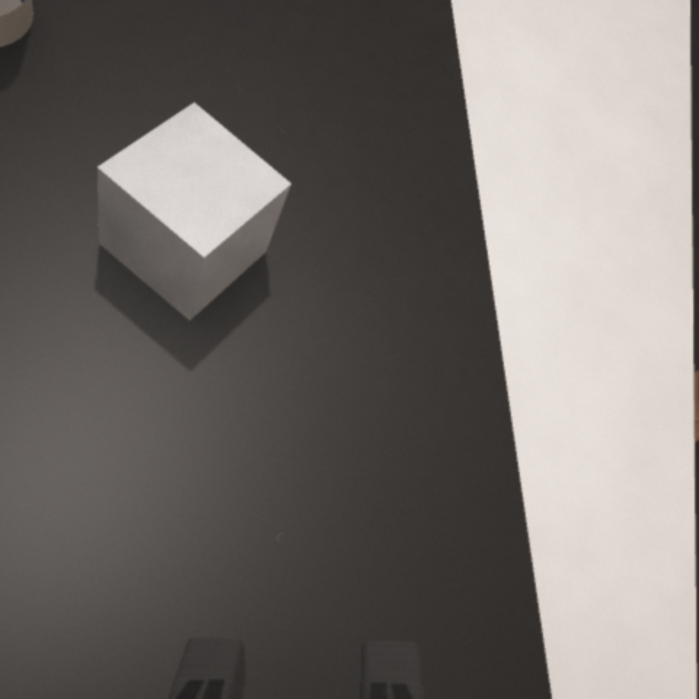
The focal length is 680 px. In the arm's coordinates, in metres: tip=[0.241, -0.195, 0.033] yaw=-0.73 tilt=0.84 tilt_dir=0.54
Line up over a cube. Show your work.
Cube: at (188, 208)
Spot straight below the gripper: (221, 666)
Error right in the image ~ -0.031 m
Error up in the image ~ 0.138 m
Image right, in the arm's axes = (cos(yaw), sin(yaw)) = (cos(-0.73), sin(-0.73)) = (0.745, -0.667)
Image up, in the arm's axes = (-sin(yaw), cos(yaw)) = (0.667, 0.745)
Move = error right * image right + error up * image up = -0.031 * (0.745, -0.667) + 0.138 * (0.667, 0.745) = (0.069, 0.123) m
Target = tip + move = (0.241, -0.195) + (0.069, 0.123) = (0.310, -0.072) m
Length of the move = sqrt(0.069**2 + 0.123**2) = 0.141 m
Lined up to begin with (within 0.02 m)? 0.141 >= 0.02, so no
